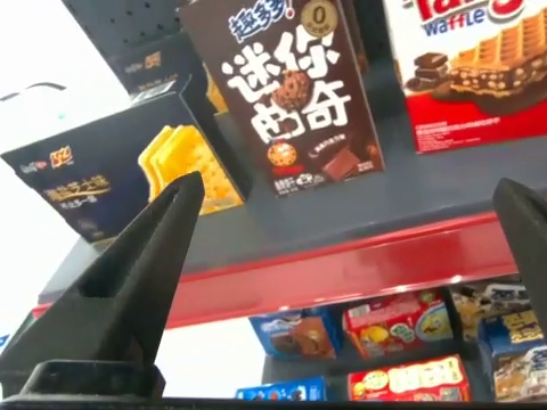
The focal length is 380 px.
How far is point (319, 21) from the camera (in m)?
0.210
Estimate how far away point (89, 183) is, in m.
0.304
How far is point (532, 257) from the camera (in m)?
0.099
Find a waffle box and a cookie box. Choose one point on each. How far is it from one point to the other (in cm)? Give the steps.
Waffle box: pixel (480, 49), depth ≈ 22.5 cm
Cookie box: pixel (396, 322), depth ≈ 58.0 cm
Difference in the image plane ≈ 27.4 cm
Depth difference = 58.0 - 22.5 = 35.5 cm
Distance = √(difference in the image plane² + depth difference²) = √(27.4² + 35.5²) = 44.8 cm
